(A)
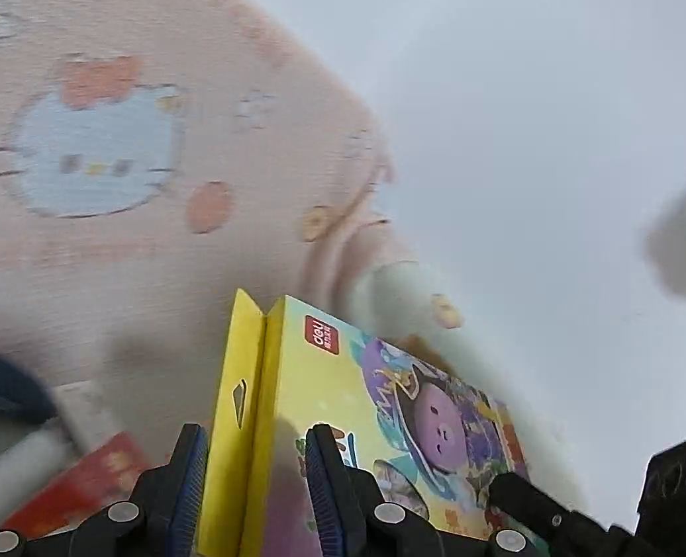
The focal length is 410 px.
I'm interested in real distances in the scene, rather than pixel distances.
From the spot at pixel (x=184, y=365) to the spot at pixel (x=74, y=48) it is 352 millimeters.
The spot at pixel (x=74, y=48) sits 182 millimeters from the camera.
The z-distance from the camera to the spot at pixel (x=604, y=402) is 545 millimeters.
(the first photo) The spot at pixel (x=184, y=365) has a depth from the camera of 431 millimeters.
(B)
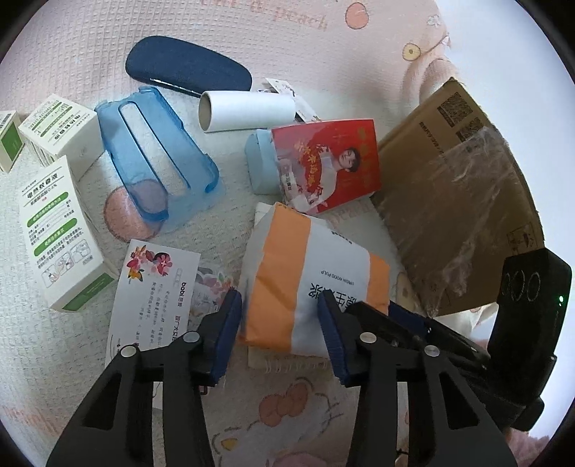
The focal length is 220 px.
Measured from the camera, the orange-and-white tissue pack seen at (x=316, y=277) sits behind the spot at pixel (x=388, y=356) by 66 millimeters.
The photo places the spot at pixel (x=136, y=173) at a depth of 138 millimeters.
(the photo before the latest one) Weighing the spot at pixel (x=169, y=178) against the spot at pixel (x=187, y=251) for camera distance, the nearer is the spot at pixel (x=169, y=178).
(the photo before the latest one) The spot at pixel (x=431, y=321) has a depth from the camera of 550 millimeters.
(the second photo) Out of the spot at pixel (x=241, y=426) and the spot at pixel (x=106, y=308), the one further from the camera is the spot at pixel (x=241, y=426).
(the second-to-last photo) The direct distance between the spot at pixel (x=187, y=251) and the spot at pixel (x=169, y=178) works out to 92 millimeters.
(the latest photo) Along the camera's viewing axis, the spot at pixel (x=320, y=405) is 150 millimeters out.
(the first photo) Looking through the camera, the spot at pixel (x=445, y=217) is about 639 millimeters away.
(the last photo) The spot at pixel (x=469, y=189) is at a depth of 163 millimeters.
